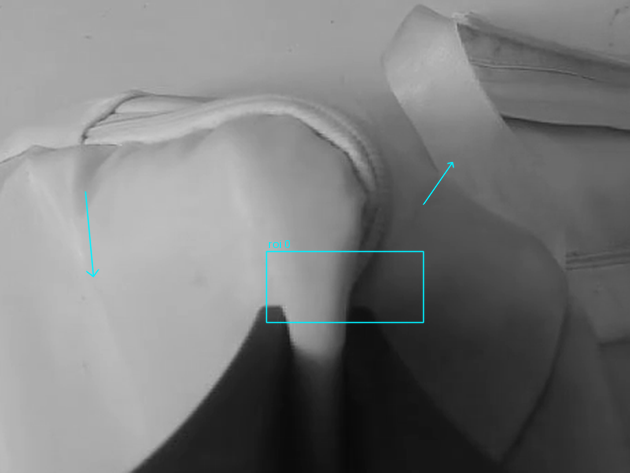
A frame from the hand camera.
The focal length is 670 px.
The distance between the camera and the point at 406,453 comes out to 7.6 cm.
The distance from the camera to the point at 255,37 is 32.6 cm.
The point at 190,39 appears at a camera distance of 31.8 cm.
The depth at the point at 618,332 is 27.7 cm.
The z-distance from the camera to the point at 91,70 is 30.2 cm.
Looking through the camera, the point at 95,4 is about 31.3 cm away.
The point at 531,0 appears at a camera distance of 37.0 cm.
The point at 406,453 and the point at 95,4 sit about 29.5 cm from each other.
